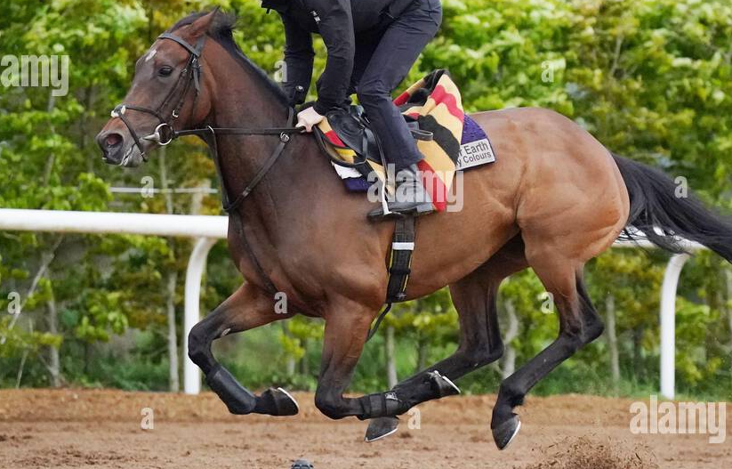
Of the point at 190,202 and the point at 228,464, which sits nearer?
the point at 228,464

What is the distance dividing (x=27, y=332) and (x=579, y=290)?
6.25 metres

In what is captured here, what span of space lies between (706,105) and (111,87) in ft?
14.2

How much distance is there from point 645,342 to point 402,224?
820 cm

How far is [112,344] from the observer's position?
65.5 feet

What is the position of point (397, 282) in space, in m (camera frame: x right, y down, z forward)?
(0.14, 0.21, 11.74)

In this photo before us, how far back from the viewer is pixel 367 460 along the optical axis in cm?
1448

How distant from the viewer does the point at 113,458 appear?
14.0 m

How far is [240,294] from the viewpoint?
11778mm

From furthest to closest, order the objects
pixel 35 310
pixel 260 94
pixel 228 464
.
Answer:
pixel 35 310 → pixel 228 464 → pixel 260 94

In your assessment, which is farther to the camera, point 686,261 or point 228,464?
point 686,261

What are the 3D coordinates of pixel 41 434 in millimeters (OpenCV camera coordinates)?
(-1879, 1158, 15524)

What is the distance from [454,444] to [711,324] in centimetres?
446

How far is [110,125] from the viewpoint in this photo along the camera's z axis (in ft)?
34.9

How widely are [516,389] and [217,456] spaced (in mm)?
2671

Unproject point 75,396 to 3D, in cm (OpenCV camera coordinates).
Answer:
(-191, 106, 1762)

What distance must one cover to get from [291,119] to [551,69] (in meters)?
7.45

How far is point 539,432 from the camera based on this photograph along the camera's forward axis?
16454mm

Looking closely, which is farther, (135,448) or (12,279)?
(12,279)

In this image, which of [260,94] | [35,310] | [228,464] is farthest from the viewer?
[35,310]

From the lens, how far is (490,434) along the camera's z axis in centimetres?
1666

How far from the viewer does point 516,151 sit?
12.5 m

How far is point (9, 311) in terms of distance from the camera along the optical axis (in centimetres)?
1808
